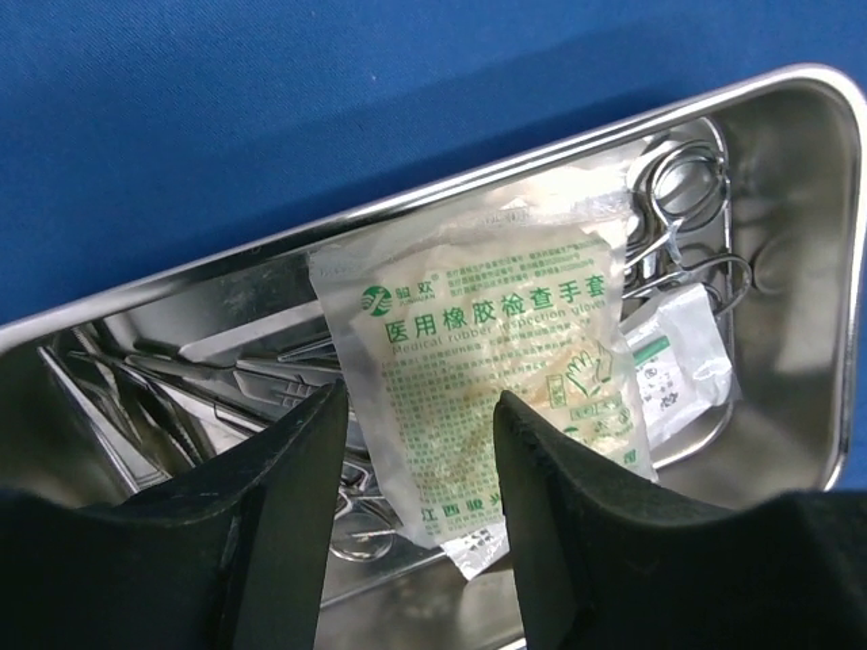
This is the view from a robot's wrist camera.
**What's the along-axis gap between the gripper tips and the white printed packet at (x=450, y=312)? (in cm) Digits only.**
1.6

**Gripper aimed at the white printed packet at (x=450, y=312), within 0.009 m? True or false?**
False.

